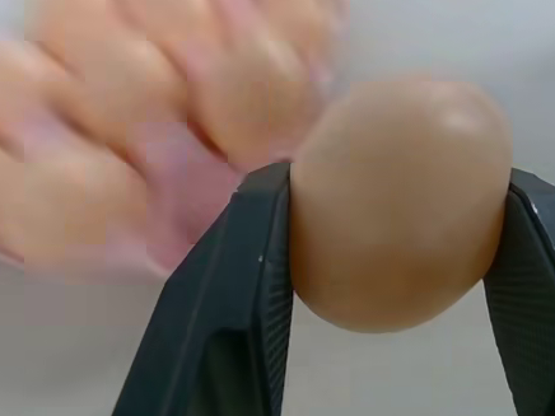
To grasp the egg at pixel 402,171, what opening width is needed? [centimetres]
Answer:
3.4 cm
how far away is the egg at pixel 402,171 from the camera in this shot
[centimetres]
Answer:
7.6 cm
